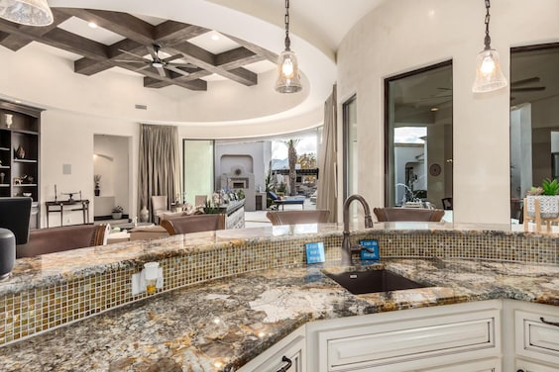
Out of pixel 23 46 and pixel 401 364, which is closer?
pixel 401 364

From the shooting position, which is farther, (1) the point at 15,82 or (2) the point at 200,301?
(1) the point at 15,82

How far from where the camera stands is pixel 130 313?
1119 mm

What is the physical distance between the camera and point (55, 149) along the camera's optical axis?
6.90 m

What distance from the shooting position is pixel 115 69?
7408 mm

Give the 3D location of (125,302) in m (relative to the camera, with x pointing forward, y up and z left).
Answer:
(1.19, -0.42, 0.55)

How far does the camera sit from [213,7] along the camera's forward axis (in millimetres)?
3102

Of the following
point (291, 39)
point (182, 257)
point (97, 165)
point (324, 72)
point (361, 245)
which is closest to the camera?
point (182, 257)

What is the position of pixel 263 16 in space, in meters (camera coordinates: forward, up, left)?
(3.36, 1.71, 0.16)

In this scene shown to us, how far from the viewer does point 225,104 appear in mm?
8231

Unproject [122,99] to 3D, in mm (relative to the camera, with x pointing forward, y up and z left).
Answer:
(7619, 1971, 3567)

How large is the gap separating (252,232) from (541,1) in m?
2.77

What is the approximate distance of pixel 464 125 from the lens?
2.80 meters

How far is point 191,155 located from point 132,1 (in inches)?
252

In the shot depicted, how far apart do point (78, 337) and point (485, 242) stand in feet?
6.33

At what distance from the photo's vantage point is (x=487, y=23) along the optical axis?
6.53ft

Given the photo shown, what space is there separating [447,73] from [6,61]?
663cm

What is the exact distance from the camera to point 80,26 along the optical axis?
4925mm

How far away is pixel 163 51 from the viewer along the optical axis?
5405mm

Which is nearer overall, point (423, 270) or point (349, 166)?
point (423, 270)

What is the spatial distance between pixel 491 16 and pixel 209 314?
10.0 ft

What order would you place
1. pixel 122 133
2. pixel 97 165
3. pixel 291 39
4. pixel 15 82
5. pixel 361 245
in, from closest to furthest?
pixel 361 245
pixel 291 39
pixel 15 82
pixel 122 133
pixel 97 165

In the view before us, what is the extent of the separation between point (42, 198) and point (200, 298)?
23.0 ft
